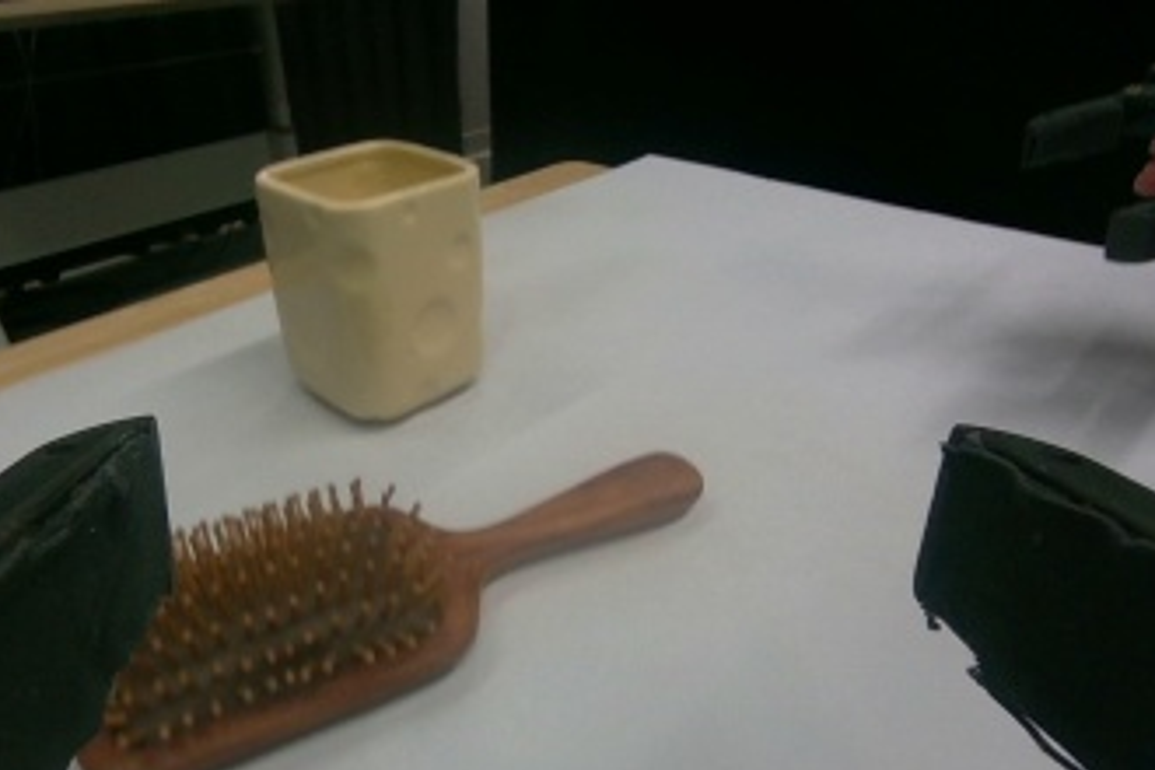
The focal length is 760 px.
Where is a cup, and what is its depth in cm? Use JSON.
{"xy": [372, 222], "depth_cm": 31.1}
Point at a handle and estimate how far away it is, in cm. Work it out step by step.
Location: (645, 491)
Opposite edges: (569, 492), (587, 545)
Span in pixels = √((587 − 569)² + (545 − 492)²) = 56 px
Actual span ≈ 2.1 cm
Depth = focal length × actual span / span in pixels = 760 × 2.1 / 56 = 28.5 cm
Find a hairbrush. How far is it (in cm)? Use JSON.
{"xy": [316, 617], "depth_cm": 23.9}
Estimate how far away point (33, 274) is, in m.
1.804
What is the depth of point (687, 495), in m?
0.301
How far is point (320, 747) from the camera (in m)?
0.233
